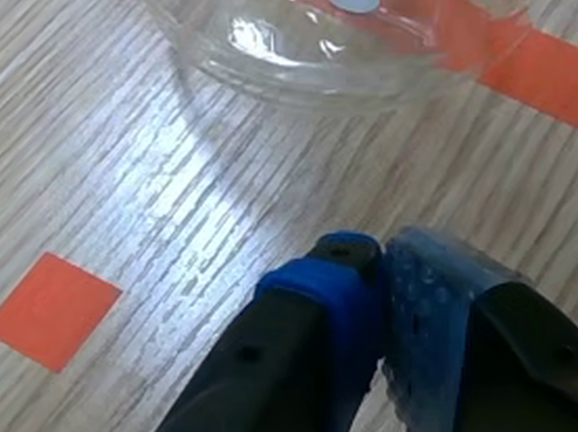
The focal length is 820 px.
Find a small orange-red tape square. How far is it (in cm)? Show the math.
Location: (57, 301)
Opposite edges: (20, 352), (84, 270)
Size in the image = √((84 - 20)² + (352 - 270)²) = 104 px
Real size ≈ 2.0 cm
Distance = focal length × real size / size in the image = 820 × 2.0 / 104 = 15.8 cm
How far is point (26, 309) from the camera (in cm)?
16.2
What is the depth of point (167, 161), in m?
0.176
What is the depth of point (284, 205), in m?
0.168
